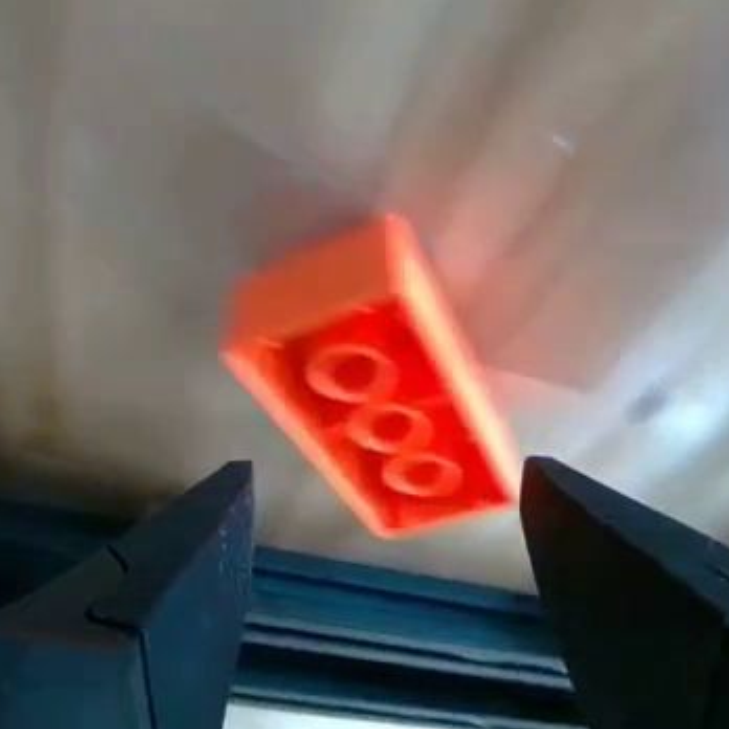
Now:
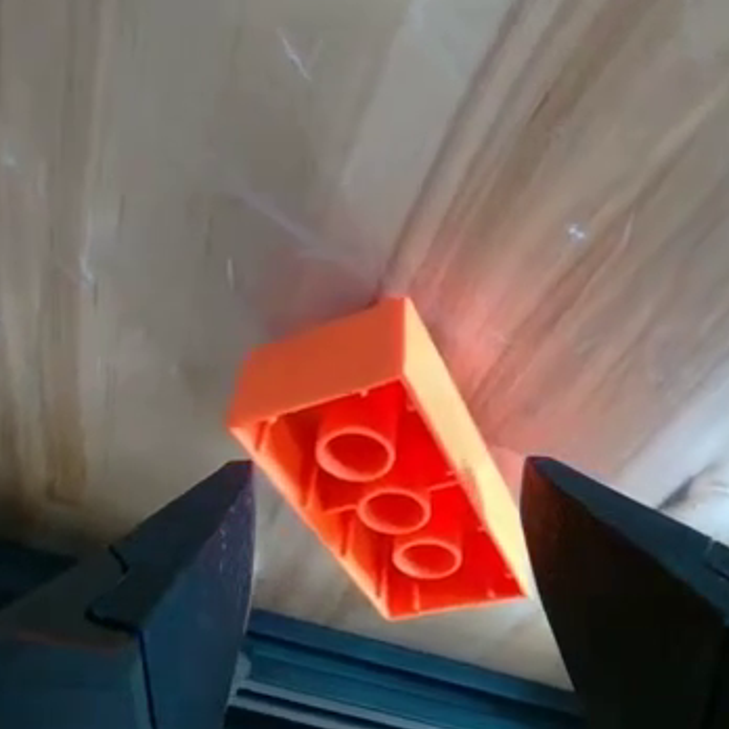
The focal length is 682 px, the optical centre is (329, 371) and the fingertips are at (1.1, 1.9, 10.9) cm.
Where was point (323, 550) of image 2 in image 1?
[317, 476]
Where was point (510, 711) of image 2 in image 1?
[487, 619]
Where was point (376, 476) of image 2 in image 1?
[369, 394]
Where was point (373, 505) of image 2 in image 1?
[368, 425]
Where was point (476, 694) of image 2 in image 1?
[457, 606]
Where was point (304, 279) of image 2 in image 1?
[290, 201]
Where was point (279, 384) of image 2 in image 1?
[270, 309]
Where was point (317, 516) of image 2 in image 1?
[311, 440]
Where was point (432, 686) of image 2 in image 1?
[417, 602]
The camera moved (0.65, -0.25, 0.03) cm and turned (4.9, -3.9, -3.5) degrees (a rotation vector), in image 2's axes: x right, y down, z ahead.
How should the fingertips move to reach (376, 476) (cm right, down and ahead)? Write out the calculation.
In image 1: (369, 394)
Lens distortion: small
With the camera's turn undone = (369, 394) rotated by (-4.9, 3.9, 3.5) degrees = (413, 457)
Shift in x = 413 − 376 = 37 px
Pixels from centre = 413 − 329 = 84 px
Depth = (focal length × move right − pixels from centre × move ahead) ÷ shift = (682 × 0.65 − 84 × 0.03) ÷ 37 = (443.3 − 2.52) ÷ 37 = 440.78 ÷ 37 = 11.9 cm
Right of the camera = (x − centre x) × depth ÷ focal length = (376 − 329) × 11.9 ÷ 682 = 0.8 cm
Down from the camera = (y − centre y) × depth ÷ focal length = (476 − 371) × 11.9 ÷ 682 = 1.8 cm
From the fingertips = (right, down, depth) − fingertips = (0.8, 1.8, 11.9) − (1.1, 1.9, 10.9) = (-0.3, -0.1, 1.0) cm
Between the fingers? maybe
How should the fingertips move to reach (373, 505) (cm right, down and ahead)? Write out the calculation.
In image 1: (368, 425)
Lens distortion: small
With the camera's turn undone = (368, 425) rotated by (-4.9, 3.9, 3.5) degrees = (410, 489)
Shift in x = 410 − 373 = 37 px
Pixels from centre = 410 − 329 = 81 px
Depth = (focal length × move right − pixels from centre × move ahead) ÷ shift = (682 × 0.65 − 81 × 0.03) ÷ 37 = (443.3 − 2.43) ÷ 37 = 440.87 ÷ 37 = 11.9 cm
Right of the camera = (x − centre x) × depth ÷ focal length = (373 − 329) × 11.9 ÷ 682 = 0.8 cm
Down from the camera = (y − centre y) × depth ÷ focal length = (505 − 371) × 11.9 ÷ 682 = 2.3 cm
From the fingertips = (right, down, depth) − fingertips = (0.8, 2.3, 11.9) − (1.1, 1.9, 10.9) = (-0.3, 0.4, 1.0) cm
Between the fingers? maybe
